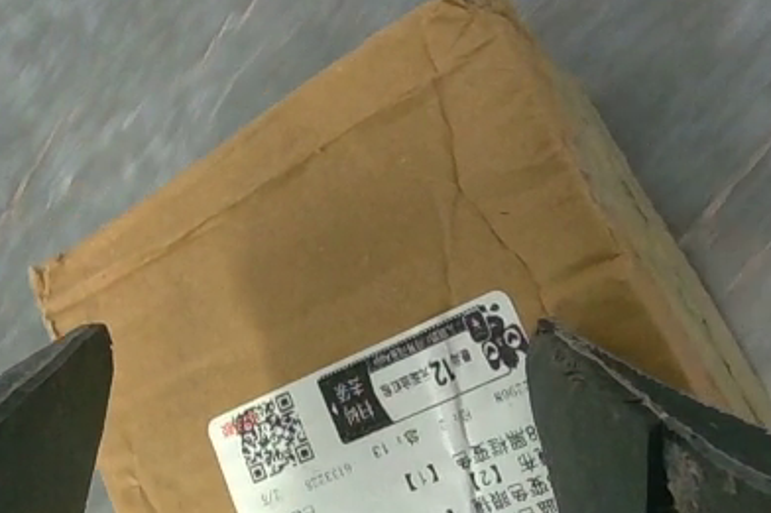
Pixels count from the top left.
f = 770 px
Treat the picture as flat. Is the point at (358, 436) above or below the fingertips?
below

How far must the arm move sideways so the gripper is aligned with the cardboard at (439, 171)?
right: 2.5 cm

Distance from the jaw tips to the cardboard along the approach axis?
approximately 3.0 cm

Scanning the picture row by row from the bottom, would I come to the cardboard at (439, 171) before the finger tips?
no

